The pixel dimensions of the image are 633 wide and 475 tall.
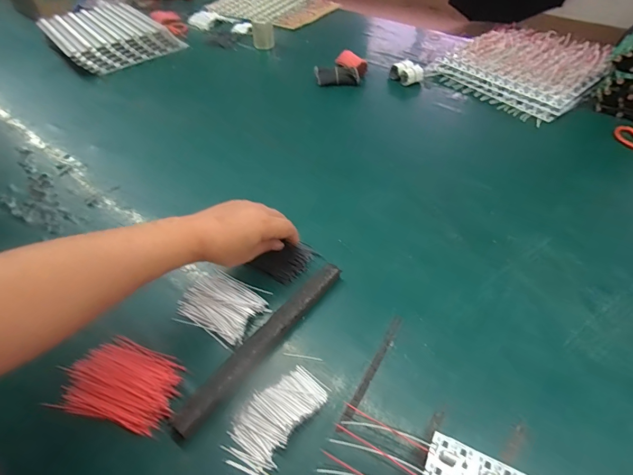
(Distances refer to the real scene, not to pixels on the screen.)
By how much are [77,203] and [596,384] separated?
0.710m

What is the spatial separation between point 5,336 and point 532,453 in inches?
17.49

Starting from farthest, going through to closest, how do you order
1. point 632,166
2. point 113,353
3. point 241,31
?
1. point 241,31
2. point 632,166
3. point 113,353

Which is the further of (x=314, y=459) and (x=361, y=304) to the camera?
(x=361, y=304)

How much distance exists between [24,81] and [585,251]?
4.197ft

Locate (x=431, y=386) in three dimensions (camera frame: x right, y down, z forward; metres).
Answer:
(0.116, 0.150, 0.375)

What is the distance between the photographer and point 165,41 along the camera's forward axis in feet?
3.433

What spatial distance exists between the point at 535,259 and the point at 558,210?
4.93 inches

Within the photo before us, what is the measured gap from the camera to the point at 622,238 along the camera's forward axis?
51.0 cm

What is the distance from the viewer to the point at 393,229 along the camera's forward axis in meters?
0.525

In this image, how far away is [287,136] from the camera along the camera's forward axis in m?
0.749

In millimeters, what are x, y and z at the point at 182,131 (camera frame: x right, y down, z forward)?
(-239, -190, 669)

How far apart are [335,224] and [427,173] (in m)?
0.205

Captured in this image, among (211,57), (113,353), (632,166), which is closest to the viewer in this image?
(113,353)

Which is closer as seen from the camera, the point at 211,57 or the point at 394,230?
the point at 394,230

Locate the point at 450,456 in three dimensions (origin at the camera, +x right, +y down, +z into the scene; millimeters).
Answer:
(113, 184, 313)

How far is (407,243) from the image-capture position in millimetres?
508

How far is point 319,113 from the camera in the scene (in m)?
0.838

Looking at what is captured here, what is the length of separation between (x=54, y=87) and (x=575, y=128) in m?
1.189

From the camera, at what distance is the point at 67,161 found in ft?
2.172

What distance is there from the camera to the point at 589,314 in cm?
43.0

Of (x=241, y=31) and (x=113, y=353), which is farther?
(x=241, y=31)

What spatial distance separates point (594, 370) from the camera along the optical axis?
0.384 meters
